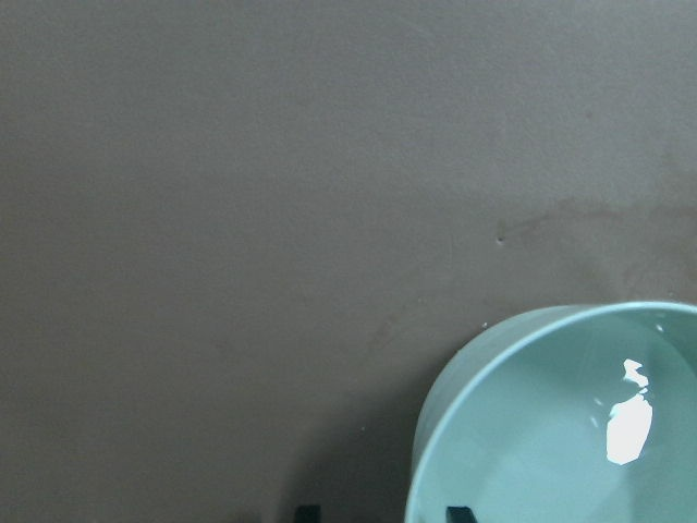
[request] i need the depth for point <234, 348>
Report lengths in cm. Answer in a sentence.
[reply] Relative to the camera, point <234, 348> sits at a depth of 16.5 centimetres.
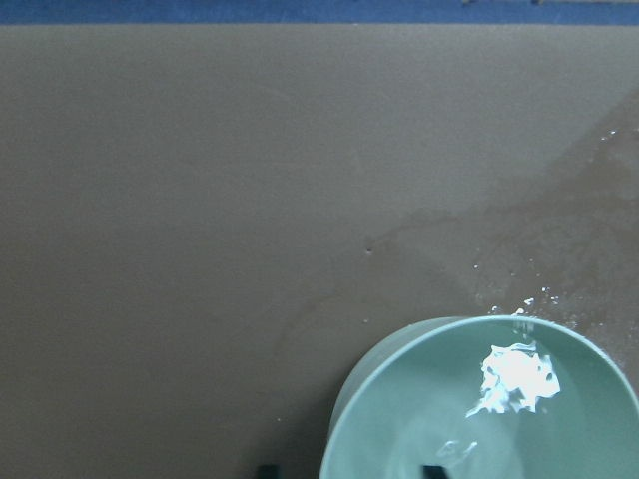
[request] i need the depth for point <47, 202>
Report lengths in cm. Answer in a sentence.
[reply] Relative to the camera, point <47, 202> sits at a depth of 17.2 centimetres.
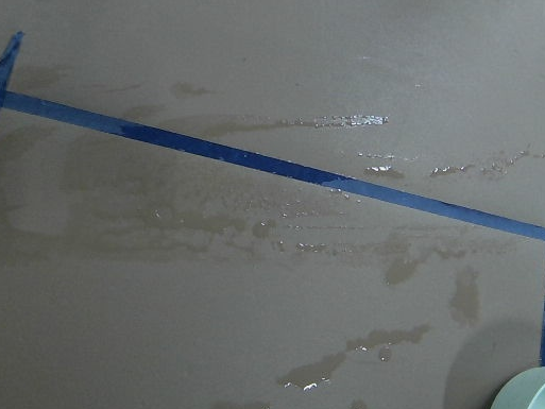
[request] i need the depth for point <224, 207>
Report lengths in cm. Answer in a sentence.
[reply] Relative to the camera, point <224, 207> sits at a depth of 30.7 centimetres.
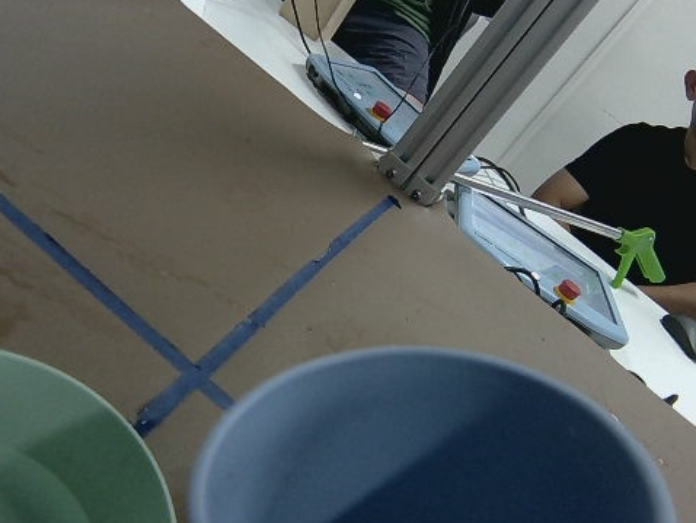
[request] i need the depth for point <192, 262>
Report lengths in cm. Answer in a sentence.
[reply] Relative to the camera, point <192, 262> sits at a depth of 38.3 centimetres.
